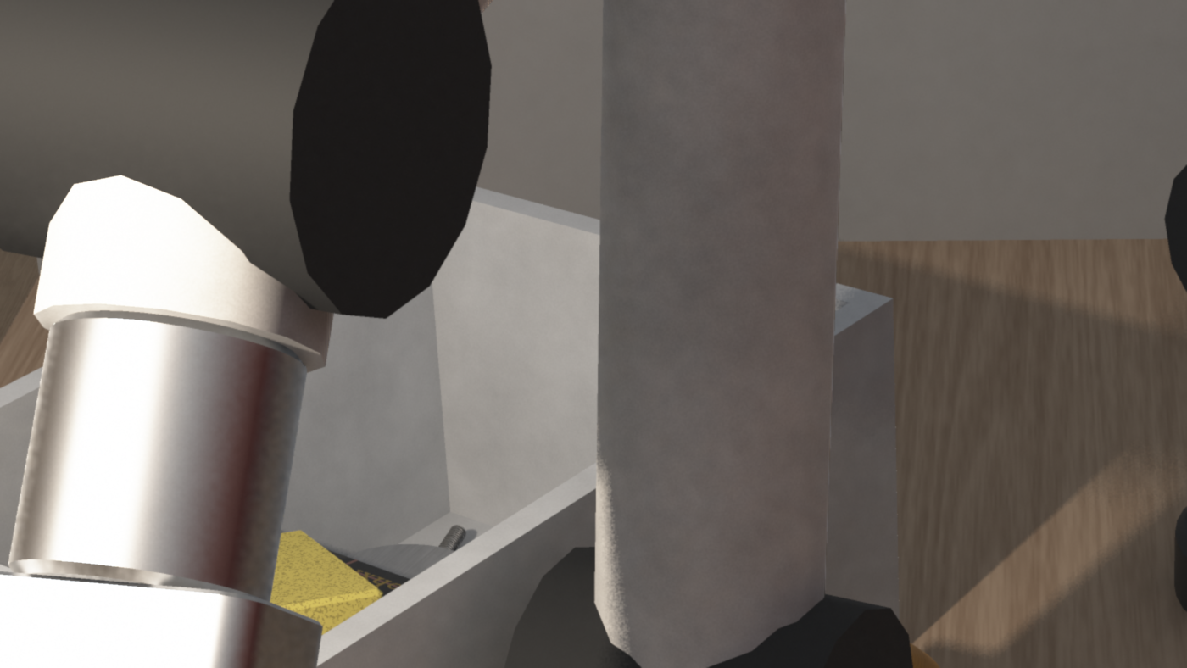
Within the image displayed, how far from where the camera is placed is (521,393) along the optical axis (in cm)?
165.0

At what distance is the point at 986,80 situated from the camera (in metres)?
1.933

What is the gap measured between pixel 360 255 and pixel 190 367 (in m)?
0.058

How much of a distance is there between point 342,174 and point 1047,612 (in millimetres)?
700

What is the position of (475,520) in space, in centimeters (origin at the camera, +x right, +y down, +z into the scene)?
(-5.6, 8.8, 170.2)

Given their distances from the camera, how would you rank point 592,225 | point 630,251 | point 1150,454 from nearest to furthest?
point 630,251 → point 592,225 → point 1150,454

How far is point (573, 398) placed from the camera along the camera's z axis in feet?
5.346

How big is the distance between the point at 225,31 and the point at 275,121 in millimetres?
31

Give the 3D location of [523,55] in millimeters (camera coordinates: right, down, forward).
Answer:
(-38, -151, 1954)

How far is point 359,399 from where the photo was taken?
1637 mm

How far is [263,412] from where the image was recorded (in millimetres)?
987

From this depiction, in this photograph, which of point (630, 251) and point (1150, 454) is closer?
point (630, 251)

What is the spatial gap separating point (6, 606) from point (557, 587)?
34.5 cm

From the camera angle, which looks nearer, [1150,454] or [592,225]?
[592,225]

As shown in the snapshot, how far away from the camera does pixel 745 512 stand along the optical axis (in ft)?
4.054

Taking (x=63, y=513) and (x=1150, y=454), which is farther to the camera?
(x=1150, y=454)

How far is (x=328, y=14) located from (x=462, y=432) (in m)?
0.735

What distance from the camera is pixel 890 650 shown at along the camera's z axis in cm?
129.3

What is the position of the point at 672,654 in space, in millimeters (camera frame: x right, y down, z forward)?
(28, 111, 1254)

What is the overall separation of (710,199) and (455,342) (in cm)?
48.0

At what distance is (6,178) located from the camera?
100.9 cm

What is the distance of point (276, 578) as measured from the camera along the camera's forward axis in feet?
4.459

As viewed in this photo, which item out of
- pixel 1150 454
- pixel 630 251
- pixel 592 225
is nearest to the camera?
pixel 630 251
